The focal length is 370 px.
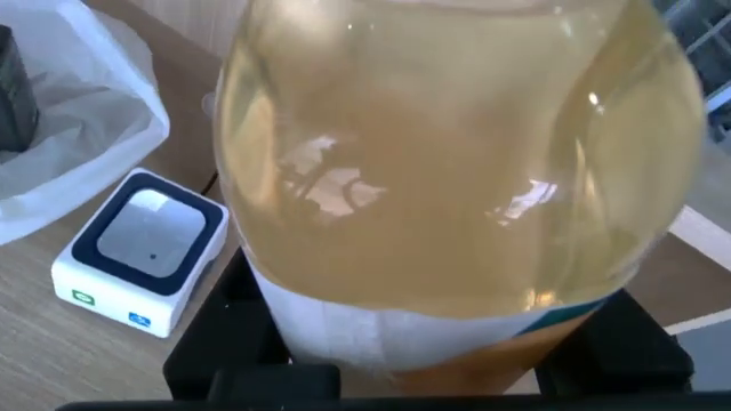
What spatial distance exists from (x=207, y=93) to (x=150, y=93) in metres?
0.08

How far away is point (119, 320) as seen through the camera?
1.046 feet

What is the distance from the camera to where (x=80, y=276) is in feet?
0.96

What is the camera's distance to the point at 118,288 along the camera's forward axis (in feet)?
0.98

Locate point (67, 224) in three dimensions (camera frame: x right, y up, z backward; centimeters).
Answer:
(-27.9, -1.9, -35.0)

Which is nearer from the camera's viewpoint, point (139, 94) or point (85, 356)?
point (85, 356)

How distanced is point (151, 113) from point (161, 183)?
113mm

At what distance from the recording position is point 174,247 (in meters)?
0.34

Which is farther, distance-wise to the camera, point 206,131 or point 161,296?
point 206,131

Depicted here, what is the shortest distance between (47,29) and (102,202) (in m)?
0.20

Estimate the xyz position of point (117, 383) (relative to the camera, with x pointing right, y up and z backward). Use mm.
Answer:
(-192, -141, -288)

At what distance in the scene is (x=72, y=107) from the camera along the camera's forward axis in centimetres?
41.7

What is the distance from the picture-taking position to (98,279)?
295 mm

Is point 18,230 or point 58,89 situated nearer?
point 18,230

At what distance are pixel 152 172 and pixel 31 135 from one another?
0.12 m

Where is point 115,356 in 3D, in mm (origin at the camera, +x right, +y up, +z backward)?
(-200, -125, -299)

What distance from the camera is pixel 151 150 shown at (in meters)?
0.39

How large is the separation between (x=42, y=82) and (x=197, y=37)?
17.6cm

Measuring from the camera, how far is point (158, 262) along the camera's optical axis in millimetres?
327

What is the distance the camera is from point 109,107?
17.10 inches

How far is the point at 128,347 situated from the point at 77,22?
0.35m
